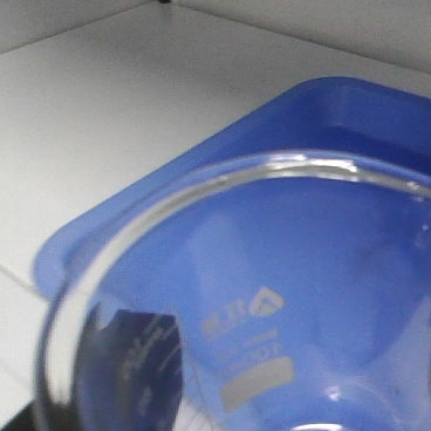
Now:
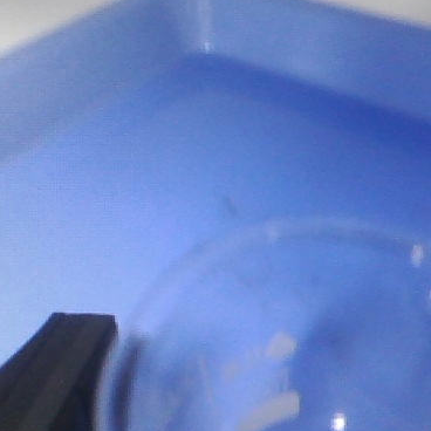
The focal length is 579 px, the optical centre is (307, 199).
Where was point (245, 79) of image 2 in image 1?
[367, 146]
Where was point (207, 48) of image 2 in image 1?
[338, 124]
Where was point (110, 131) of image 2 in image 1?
hidden
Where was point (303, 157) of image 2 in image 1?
hidden
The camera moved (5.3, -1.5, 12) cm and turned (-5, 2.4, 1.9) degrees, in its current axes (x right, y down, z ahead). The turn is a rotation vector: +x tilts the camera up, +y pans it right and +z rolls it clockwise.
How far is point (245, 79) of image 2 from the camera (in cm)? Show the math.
Same point in image 1: (367, 146)
Lens distortion: small
Corrected for the turn = (367, 146) rotated by (5, -2.4, -1.9) degrees = (340, 93)
Disparity in x = 340 - 245 = 95 px
Pixels from centre = 340 - 307 = 33 px
Depth = (focal length * move right - pixels from centre * move ahead) / disparity = (579 * 5.3 - 33 * 12) / 95 = (3068.7 - 396) / 95 = 2672.7 / 95 = 28.1 cm
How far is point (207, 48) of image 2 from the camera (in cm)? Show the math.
Same point in image 1: (338, 124)
Lens distortion: small
Corrected for the turn = (338, 124) rotated by (5, -2.4, -1.9) degrees = (311, 71)
Disparity in x = 311 - 207 = 104 px
Pixels from centre = 311 - 307 = 4 px
Depth = (focal length * move right - pixels from centre * move ahead) / disparity = (579 * 5.3 - 4 * 12) / 104 = (3068.7 - 48) / 104 = 3020.7 / 104 = 29.0 cm
